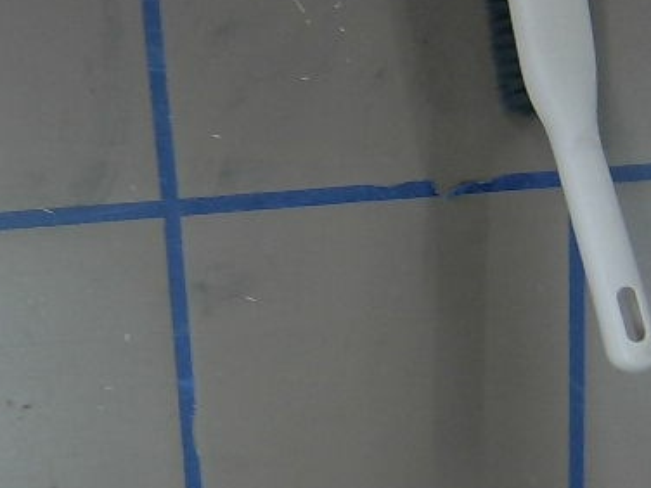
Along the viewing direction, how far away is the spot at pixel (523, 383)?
Roughly 19.6 inches

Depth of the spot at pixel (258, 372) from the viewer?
Roughly 18.5 inches

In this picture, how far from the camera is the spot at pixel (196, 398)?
Roughly 18.3 inches

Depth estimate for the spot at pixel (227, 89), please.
Roughly 17.4 inches

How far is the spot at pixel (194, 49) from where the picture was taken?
Roughly 17.1 inches

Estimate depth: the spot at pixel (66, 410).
Roughly 17.8 inches

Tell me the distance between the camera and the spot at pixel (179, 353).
Roughly 18.1 inches

